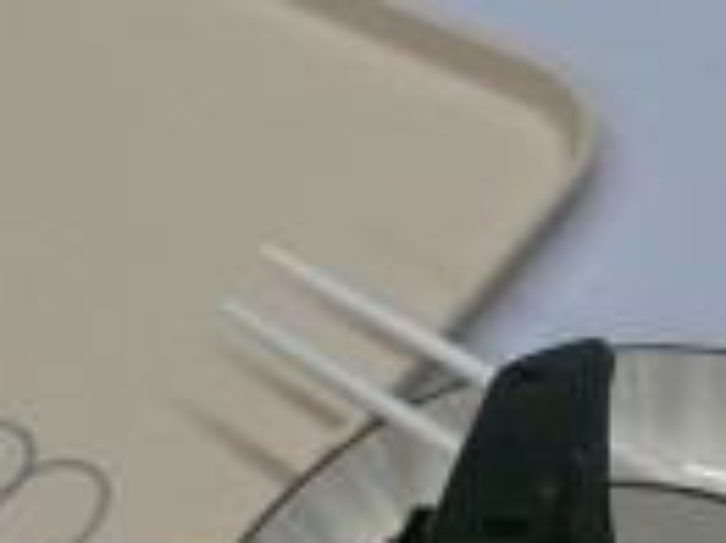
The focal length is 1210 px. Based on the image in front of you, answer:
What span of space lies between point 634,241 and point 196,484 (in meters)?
0.12

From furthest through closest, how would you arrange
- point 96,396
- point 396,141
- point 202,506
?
1. point 396,141
2. point 96,396
3. point 202,506

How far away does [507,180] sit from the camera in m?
0.33

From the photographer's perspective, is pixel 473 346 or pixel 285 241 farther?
pixel 285 241

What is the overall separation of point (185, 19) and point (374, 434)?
188mm

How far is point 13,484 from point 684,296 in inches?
6.39

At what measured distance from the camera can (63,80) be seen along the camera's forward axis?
0.39 m

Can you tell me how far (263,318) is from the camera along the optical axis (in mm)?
313

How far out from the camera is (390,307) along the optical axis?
0.31 metres

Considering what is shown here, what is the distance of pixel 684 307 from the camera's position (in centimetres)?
29.8

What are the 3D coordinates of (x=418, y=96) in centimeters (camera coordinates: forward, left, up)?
(35.8, -1.7, 5.0)

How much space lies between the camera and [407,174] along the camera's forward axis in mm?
339

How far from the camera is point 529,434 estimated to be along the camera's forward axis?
87mm

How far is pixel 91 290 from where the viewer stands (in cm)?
32.9

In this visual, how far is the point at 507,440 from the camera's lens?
0.09 metres

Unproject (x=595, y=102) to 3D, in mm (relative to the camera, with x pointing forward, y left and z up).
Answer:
(350, -67, 49)

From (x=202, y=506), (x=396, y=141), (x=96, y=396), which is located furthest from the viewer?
(x=396, y=141)

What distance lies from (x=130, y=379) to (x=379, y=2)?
0.14m

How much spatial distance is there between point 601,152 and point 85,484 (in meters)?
0.16

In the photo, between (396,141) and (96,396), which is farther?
(396,141)

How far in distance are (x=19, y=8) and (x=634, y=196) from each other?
7.87 inches

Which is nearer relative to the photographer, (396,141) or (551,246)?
(551,246)

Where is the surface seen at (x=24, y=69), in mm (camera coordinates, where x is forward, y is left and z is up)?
(390, 93, 57)
